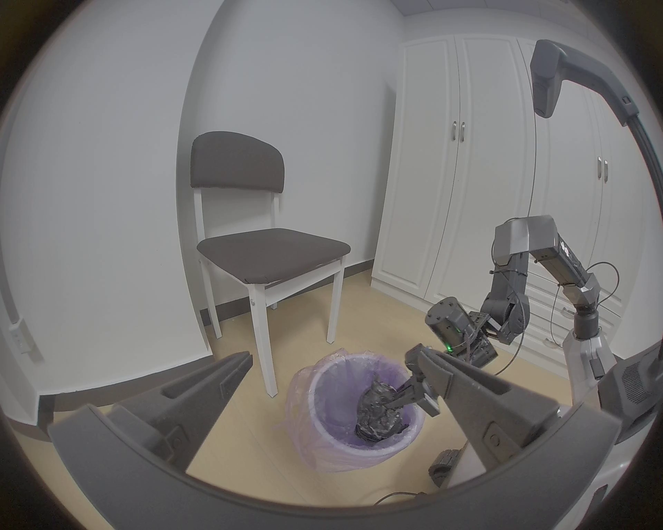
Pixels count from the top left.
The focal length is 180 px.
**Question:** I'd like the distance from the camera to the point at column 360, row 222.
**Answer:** 130.5 centimetres.

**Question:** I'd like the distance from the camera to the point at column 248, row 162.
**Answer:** 56.1 centimetres.

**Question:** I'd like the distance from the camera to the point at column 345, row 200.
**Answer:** 111.2 centimetres.

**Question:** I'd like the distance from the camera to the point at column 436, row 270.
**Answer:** 92.7 centimetres.

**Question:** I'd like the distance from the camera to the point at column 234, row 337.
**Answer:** 68.6 centimetres.

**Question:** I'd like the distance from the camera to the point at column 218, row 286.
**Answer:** 71.4 centimetres.

